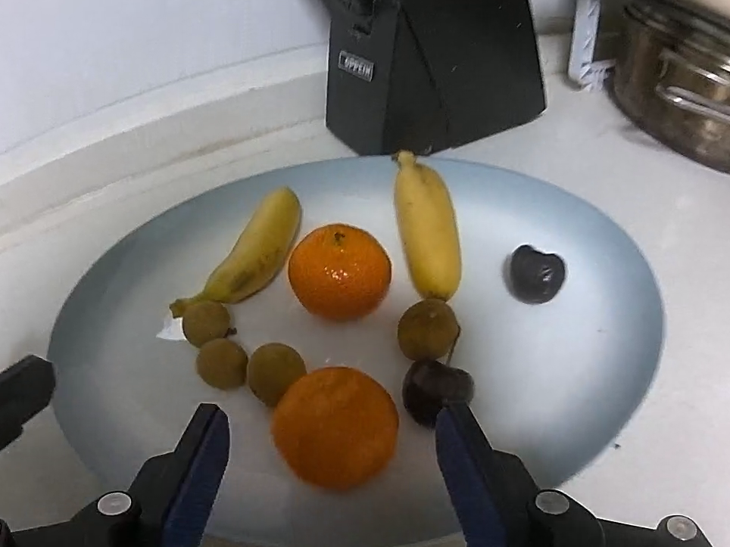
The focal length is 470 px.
If the arm drove the camera straight at either of the black knife block at (439, 67) or the large round orange at (334, 423) at the same speed, which would leave more time to stop before impact?
The black knife block

A time-of-flight sensor at the camera times light round trips. Which gives the longer round trip: the large round orange at (334, 423) or the black knife block at (439, 67)?
The black knife block

If the photo is trimmed a little at a time from the top, which of the black knife block at (439, 67) or the large round orange at (334, 423) gets cut off first?
The black knife block

